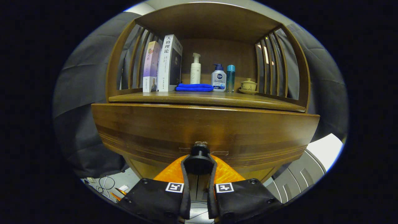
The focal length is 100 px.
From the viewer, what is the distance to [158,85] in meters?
0.352

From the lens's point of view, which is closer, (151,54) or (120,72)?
(151,54)

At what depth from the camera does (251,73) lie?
459 mm

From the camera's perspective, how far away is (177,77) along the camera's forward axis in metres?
0.397

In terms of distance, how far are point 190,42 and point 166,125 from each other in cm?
56.9

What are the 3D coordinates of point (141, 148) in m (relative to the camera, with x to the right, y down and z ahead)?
(-0.118, 0.072, 0.165)

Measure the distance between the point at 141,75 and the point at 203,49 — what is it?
357mm

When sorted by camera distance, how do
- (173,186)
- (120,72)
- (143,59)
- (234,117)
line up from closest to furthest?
(173,186) < (234,117) < (143,59) < (120,72)

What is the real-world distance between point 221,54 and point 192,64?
20.3 centimetres

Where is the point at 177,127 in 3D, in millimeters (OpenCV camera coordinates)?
(-35, 18, 144)

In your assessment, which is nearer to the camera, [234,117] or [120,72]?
[234,117]

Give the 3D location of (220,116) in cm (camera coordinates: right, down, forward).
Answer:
(2.5, 0.1, 13.5)

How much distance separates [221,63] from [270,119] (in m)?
0.458

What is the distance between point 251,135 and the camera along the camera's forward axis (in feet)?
0.468

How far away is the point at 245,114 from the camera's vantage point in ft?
0.433

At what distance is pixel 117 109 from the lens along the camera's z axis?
14.6cm

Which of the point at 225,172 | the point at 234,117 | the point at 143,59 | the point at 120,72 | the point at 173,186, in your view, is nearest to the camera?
the point at 173,186

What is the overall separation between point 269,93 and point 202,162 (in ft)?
1.327

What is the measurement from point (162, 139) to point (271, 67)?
46.7 centimetres

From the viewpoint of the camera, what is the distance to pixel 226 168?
0.099 metres

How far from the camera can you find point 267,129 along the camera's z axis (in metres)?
0.138

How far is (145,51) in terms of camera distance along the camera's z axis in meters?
0.290
